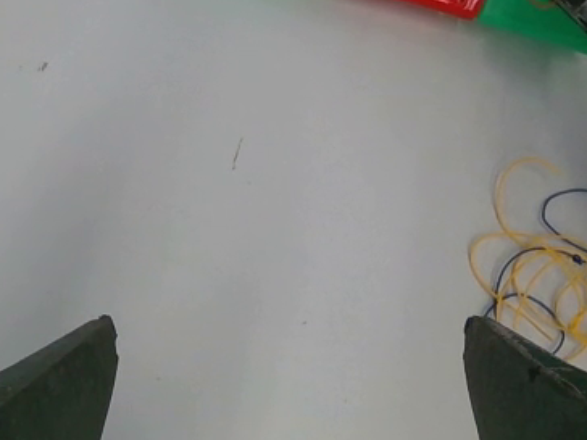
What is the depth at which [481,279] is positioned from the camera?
449 millimetres

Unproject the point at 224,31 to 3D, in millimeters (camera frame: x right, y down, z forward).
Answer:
(-50, -136, 463)

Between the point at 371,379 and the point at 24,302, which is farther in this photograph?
the point at 371,379

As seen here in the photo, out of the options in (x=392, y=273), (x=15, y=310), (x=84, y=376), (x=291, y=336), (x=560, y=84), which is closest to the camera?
(x=84, y=376)

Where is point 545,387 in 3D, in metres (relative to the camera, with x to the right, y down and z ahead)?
(0.041, 0.027, 0.100)

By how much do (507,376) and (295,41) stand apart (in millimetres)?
394

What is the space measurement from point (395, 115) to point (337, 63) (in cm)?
5.8

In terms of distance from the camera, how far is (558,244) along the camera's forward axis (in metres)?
0.47

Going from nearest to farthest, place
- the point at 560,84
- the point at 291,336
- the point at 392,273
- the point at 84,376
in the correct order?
the point at 84,376
the point at 291,336
the point at 392,273
the point at 560,84

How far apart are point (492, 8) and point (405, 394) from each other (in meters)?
0.30

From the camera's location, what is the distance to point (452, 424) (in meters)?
0.41

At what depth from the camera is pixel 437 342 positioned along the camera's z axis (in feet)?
1.40

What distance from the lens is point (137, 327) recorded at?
1.249ft

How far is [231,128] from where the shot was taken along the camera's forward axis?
1.441 feet

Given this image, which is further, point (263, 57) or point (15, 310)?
point (263, 57)

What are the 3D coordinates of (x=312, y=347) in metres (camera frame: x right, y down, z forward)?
(0.012, 0.082, 0.403)

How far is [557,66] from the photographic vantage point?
0.53 meters

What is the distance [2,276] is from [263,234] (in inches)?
6.38

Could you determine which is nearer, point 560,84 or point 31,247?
point 31,247

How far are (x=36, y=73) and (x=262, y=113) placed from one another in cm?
15.1

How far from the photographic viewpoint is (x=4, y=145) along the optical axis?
396 mm

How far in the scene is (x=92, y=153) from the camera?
16.10 inches

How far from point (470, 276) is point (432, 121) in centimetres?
12.2
